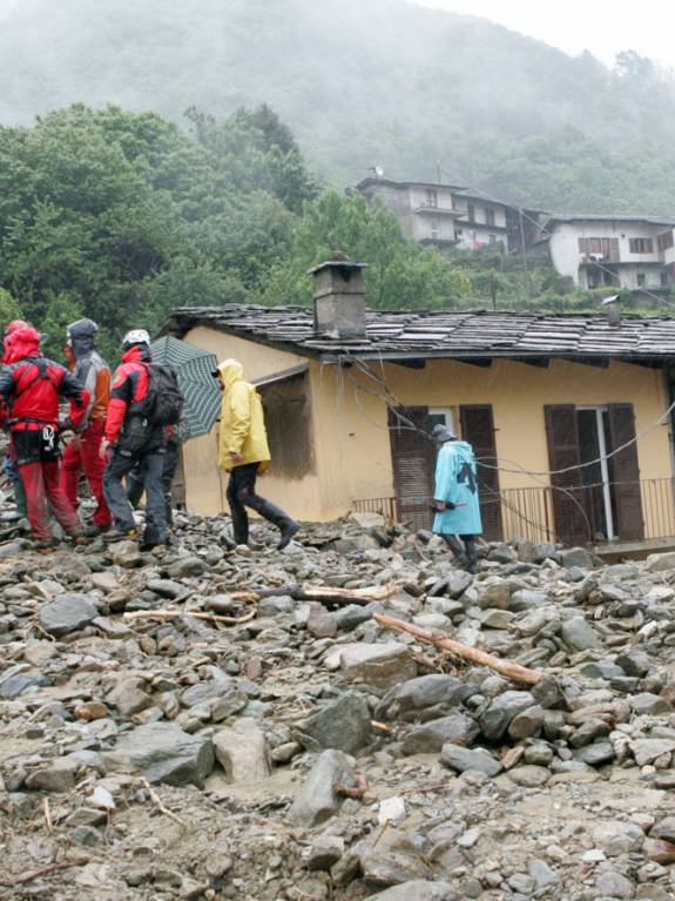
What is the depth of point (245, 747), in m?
5.43
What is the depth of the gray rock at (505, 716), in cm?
575.8
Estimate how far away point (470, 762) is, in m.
5.45
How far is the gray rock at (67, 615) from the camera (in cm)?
741.4
